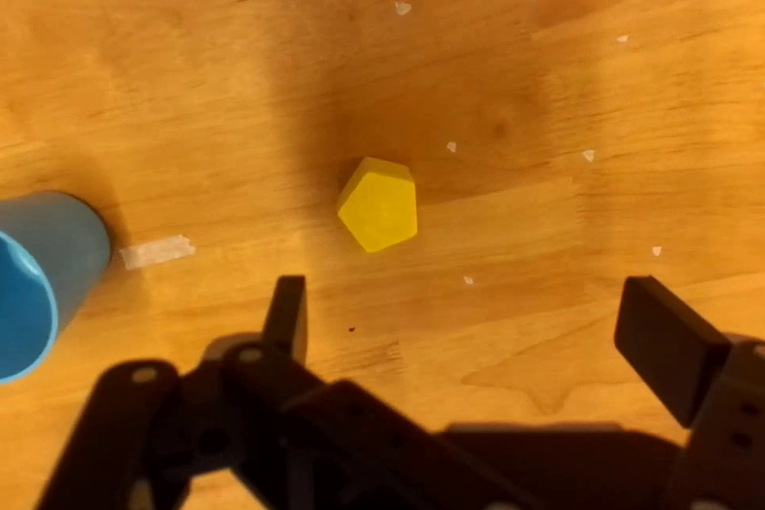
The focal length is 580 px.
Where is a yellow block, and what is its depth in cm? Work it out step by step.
Location: (377, 207)
Opposite edges: (338, 207), (415, 202)
Size in pixels = √((415 - 338)² + (207 - 202)²) = 77 px
Physical size ≈ 3.6 cm
Depth = focal length × physical size / size in pixels = 580 × 3.6 / 77 = 27.1 cm
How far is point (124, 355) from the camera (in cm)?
34.6
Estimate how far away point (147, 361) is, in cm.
10.8
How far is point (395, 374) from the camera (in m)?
0.350
